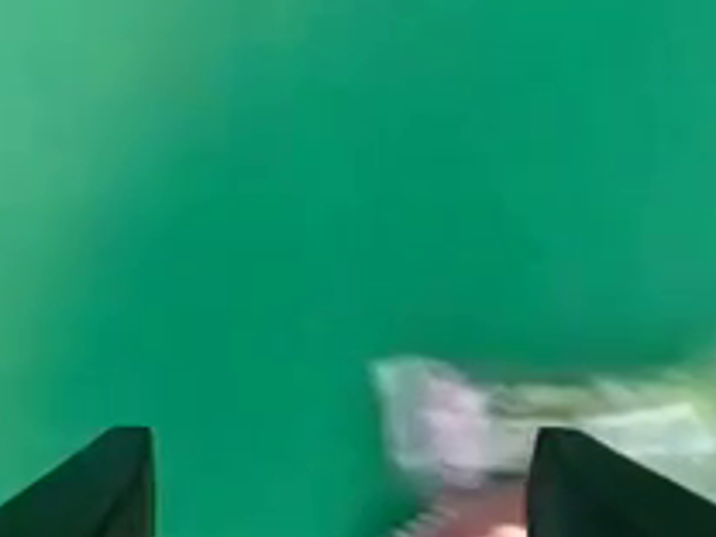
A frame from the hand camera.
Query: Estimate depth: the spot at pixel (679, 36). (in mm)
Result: 218
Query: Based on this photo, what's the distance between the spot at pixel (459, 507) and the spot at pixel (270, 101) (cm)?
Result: 8.4
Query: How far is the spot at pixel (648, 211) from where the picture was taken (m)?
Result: 0.220
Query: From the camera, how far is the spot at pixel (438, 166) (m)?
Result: 0.212
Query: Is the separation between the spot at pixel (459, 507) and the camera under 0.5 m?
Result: yes
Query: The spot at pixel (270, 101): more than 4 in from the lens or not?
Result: yes
